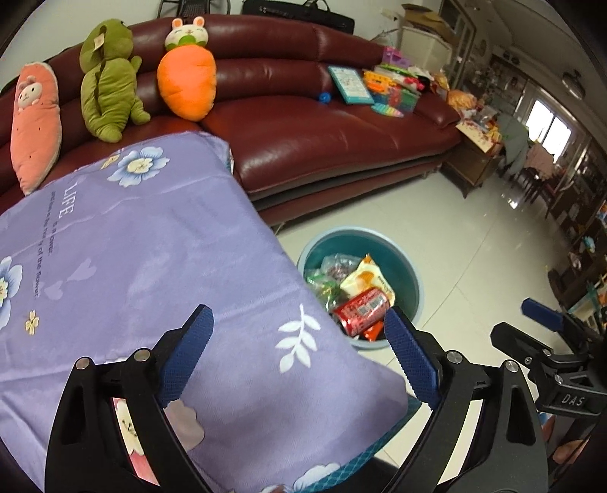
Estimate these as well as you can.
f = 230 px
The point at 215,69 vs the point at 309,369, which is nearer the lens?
point at 309,369
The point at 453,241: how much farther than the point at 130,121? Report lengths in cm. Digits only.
57.1
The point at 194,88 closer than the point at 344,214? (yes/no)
yes
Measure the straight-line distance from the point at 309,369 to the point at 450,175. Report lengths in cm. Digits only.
213.5
